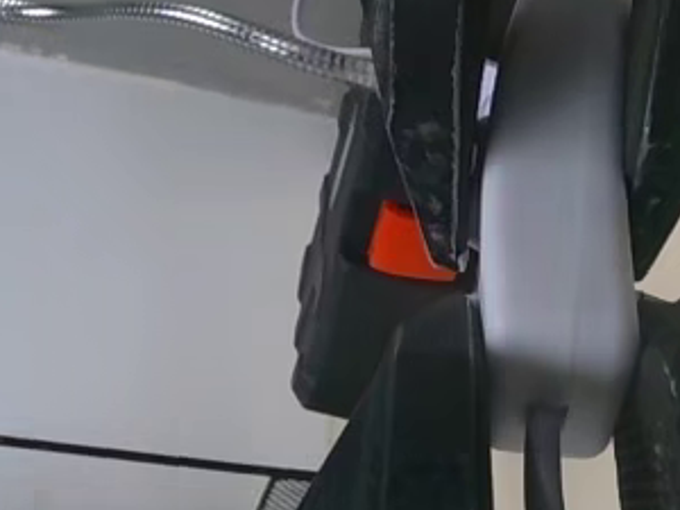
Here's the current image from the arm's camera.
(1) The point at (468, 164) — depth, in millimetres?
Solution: 86
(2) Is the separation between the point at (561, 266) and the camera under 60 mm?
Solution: no
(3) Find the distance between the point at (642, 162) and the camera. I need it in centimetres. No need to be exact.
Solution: 8
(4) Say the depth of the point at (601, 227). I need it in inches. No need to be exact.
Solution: 3
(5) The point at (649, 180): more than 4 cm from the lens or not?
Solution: yes
